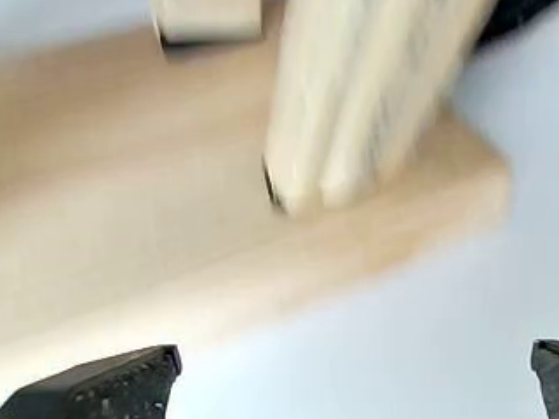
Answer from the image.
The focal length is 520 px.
Where along the depth axis is pixel [51, 329], counting from the camera in cm?
Answer:
That's 16.0 cm.
Need to know if pixel [378, 235] is further from the camera than pixel [145, 379]. Answer yes or no.
Answer:
Yes
i need the depth for pixel [183, 301]
Answer in cm.
Answer:
About 16.6 cm from the camera.
So which is further, pixel [345, 200] or pixel [32, 331]?
Answer:
My answer is pixel [345, 200].
Is pixel [411, 230] less than 9 cm from the camera? Answer yes or no.
Answer:
No
Measure the straight-line distance from pixel [183, 301] to pixel [145, 379]. Answer in cm.
Answer:
Roughly 8.0 cm.
Distance, pixel [345, 200] to pixel [411, 230] in cm?
Answer:
Best guess: 2.5 cm.
